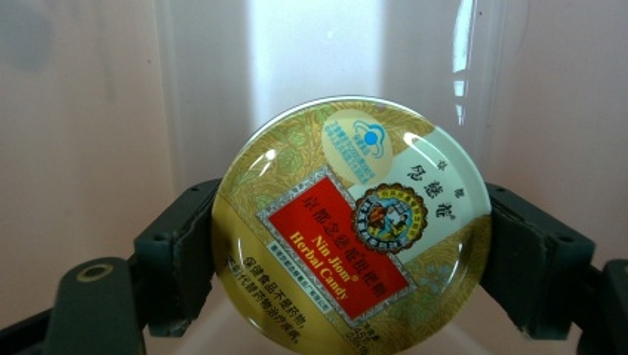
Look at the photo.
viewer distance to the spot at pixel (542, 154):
146mm
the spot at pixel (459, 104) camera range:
140mm
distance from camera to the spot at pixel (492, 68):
136mm
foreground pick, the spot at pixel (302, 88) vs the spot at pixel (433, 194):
the spot at pixel (433, 194)
